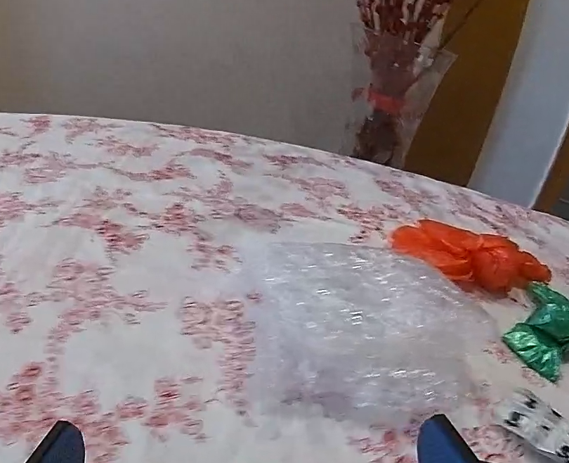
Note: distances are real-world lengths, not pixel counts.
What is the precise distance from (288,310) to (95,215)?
0.524ft

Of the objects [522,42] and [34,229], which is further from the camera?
[522,42]

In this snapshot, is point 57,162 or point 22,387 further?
point 57,162

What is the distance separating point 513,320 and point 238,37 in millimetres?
700

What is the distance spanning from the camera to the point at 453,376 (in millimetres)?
202

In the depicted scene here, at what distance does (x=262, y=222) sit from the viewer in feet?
1.002

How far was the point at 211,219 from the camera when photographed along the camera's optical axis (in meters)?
0.296

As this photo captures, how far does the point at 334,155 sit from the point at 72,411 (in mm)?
367

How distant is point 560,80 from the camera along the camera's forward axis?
2.513ft

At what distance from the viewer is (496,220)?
418 millimetres

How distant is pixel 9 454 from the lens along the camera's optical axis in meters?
0.126

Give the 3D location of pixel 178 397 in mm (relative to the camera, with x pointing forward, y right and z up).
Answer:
(170, -45, -70)

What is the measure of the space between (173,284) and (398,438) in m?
0.141

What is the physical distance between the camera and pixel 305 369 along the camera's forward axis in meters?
0.187

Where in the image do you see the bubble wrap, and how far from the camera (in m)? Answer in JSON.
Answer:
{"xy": [360, 330], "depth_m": 0.187}

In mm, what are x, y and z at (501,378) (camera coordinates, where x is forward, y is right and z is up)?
(221, 129, -81)

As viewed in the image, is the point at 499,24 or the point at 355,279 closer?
the point at 355,279

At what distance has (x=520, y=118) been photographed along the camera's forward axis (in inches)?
32.47
